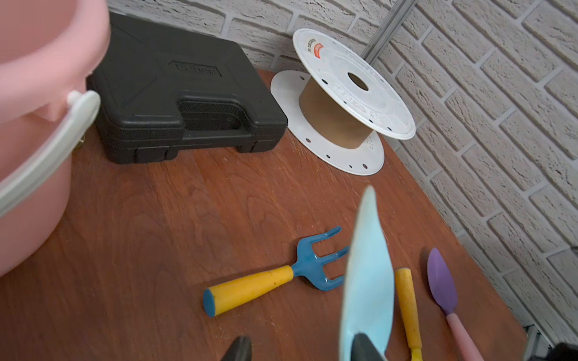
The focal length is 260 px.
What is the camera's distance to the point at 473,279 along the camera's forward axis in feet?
1.69

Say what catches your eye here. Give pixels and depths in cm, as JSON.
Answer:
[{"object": "yellow spade", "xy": [409, 318], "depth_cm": 34.7}, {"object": "purple spade", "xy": [442, 280], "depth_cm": 44.7}, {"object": "blue rake", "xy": [278, 277], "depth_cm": 29.0}]

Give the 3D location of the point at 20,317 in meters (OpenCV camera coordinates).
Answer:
(-0.191, 0.092, 0.195)

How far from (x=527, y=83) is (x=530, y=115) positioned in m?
0.06

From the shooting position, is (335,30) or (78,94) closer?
(78,94)

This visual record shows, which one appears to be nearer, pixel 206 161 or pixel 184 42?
pixel 206 161

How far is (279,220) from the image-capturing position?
0.36m

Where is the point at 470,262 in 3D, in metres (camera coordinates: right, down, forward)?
(0.392, 0.167, 0.541)

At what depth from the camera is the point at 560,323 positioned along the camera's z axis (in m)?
0.50

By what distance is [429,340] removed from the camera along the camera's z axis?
36.4 cm

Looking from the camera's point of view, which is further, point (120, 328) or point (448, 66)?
point (448, 66)

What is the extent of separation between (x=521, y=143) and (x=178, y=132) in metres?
0.65

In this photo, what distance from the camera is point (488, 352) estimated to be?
0.41 m

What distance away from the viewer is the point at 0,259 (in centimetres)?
17.4

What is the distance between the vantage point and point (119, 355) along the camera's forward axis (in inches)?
8.13

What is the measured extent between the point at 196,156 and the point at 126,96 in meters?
0.10

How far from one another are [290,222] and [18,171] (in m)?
0.28

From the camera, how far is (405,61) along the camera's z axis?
2.296 ft
